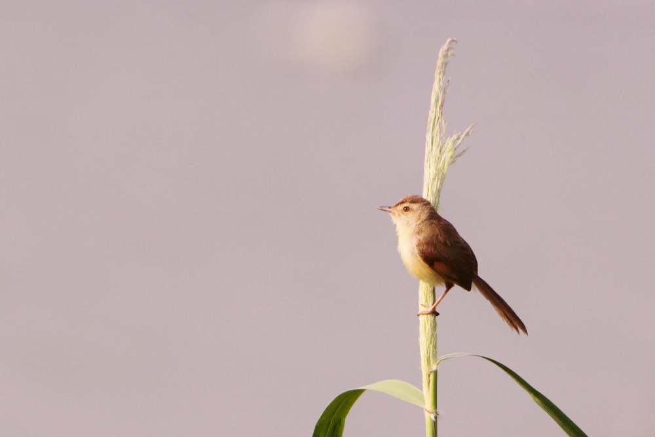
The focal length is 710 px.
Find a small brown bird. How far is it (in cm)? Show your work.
Pixel: (441, 255)
Edge pixels: (393, 205), (526, 333)
Size in pixels = sqrt((526 - 393)^2 + (333 - 205)^2) = 185 px
Real size: about 11.5 cm
Depth = focal length * real size / size in pixels = 710 * 11.5 / 185 = 44.1 cm
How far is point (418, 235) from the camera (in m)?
0.453
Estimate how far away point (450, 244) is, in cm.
44.6
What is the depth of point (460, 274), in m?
0.437
